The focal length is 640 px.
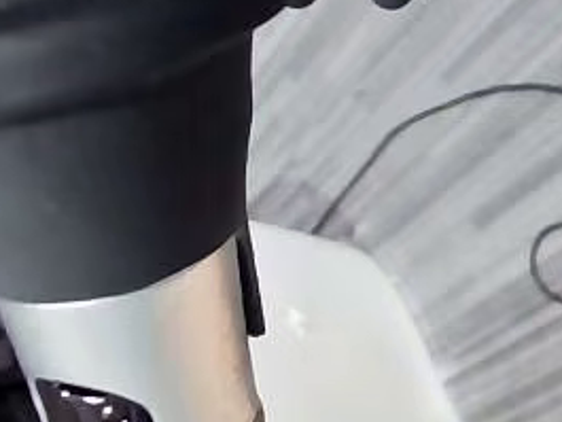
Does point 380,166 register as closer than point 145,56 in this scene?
No

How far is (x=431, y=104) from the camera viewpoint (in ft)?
2.94

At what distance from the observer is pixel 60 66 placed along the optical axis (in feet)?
0.16

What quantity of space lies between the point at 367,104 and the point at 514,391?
18.29 inches

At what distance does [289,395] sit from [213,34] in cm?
70.0

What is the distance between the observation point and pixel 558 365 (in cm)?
74.1

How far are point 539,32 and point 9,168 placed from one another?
2.646 ft

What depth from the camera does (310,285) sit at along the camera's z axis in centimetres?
86.5

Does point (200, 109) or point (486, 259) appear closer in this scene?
point (200, 109)

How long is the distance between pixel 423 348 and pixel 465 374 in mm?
73

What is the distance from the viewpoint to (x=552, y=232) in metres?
0.75

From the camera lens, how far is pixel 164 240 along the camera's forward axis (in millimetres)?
65

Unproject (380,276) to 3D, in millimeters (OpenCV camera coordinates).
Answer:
(149, 96, 964)

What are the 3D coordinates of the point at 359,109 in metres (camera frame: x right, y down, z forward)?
(0.128, -0.167, 1.022)

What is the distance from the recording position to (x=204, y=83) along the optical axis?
58 mm

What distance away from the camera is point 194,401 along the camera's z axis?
80mm

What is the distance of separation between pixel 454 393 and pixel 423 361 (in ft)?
0.18

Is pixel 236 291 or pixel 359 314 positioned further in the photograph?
pixel 359 314

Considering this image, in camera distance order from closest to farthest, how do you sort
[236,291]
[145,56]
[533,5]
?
[145,56] → [236,291] → [533,5]

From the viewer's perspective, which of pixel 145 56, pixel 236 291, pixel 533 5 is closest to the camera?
pixel 145 56

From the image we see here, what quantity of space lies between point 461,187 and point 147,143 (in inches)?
32.93

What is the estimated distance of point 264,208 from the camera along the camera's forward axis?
1262 millimetres

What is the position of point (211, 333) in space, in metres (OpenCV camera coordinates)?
(-0.008, 0.014, 0.077)
